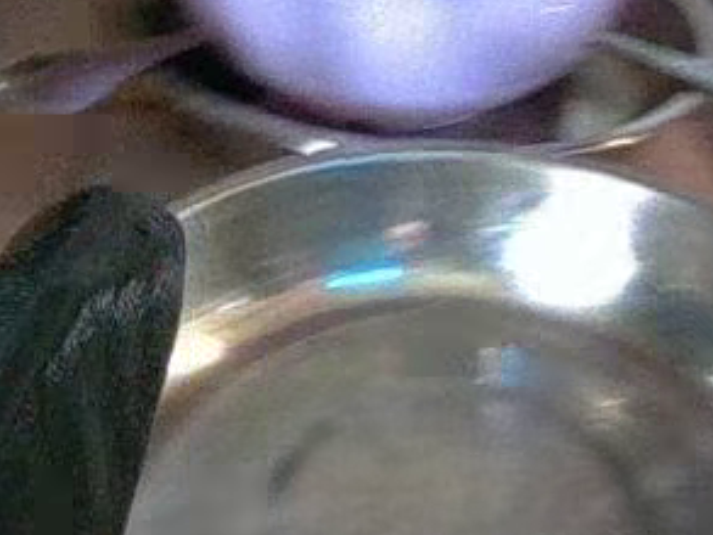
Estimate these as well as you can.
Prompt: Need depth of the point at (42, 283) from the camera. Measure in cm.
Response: 7.9 cm.

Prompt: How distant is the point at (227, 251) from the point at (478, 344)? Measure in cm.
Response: 5.7 cm.

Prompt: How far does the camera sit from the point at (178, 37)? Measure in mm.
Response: 266 mm.

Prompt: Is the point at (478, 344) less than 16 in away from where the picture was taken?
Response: Yes.

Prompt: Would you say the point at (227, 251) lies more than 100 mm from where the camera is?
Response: Yes.

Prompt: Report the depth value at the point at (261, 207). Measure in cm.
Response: 20.6 cm.

